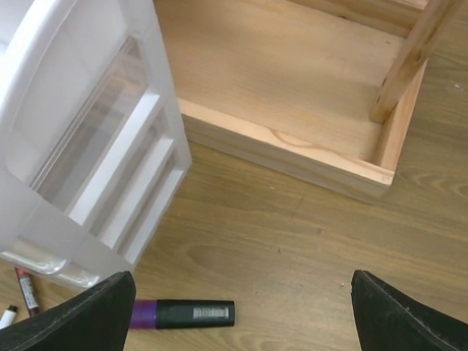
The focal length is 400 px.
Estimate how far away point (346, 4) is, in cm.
46.9
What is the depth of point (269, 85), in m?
0.457
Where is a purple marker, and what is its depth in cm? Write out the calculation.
Position in the image: (151, 314)
Opposite edges: (182, 300), (182, 328)
Apparent size = 328 - 300 = 28 px
Real size: about 2.5 cm
Distance from the camera = focal length * real size / apparent size = 400 * 2.5 / 28 = 35.7 cm
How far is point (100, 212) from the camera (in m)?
0.286
